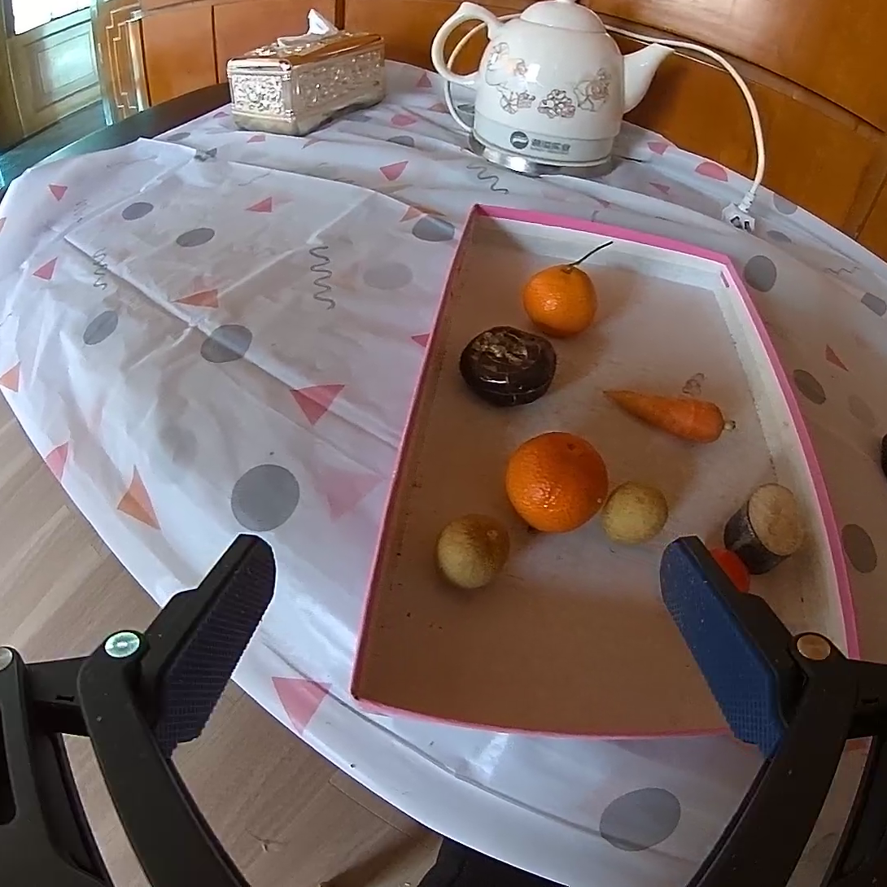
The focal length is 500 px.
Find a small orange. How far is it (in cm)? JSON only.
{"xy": [553, 474], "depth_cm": 17.5}
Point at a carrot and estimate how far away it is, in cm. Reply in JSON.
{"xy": [689, 418], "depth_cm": 22.3}
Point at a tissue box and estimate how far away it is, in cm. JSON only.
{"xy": [291, 84], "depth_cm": 43.5}
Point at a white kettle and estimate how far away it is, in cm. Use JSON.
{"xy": [553, 84], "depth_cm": 37.6}
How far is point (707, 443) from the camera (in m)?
0.234
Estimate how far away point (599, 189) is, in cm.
40.7
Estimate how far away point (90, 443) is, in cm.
21.9
